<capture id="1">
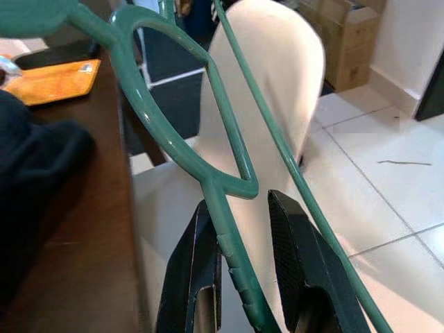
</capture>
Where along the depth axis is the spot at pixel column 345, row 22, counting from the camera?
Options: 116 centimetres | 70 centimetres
116 centimetres
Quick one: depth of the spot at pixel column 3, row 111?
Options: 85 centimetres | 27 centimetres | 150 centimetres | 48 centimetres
27 centimetres
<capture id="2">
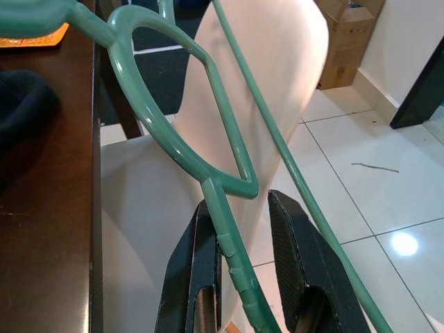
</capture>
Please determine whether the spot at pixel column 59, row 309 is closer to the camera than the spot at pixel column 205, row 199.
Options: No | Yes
No
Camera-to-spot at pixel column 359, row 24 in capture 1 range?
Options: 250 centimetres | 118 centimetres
118 centimetres
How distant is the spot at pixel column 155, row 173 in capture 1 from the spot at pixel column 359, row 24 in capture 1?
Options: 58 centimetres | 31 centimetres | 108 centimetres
108 centimetres
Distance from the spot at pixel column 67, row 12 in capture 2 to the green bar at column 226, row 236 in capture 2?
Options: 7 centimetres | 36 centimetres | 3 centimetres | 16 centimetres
7 centimetres
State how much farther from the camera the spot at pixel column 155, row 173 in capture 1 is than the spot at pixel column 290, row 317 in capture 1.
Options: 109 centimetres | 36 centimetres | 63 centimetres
63 centimetres
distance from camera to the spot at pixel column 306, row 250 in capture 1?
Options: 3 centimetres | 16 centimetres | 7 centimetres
7 centimetres
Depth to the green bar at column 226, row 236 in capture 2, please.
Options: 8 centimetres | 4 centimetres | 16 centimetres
8 centimetres
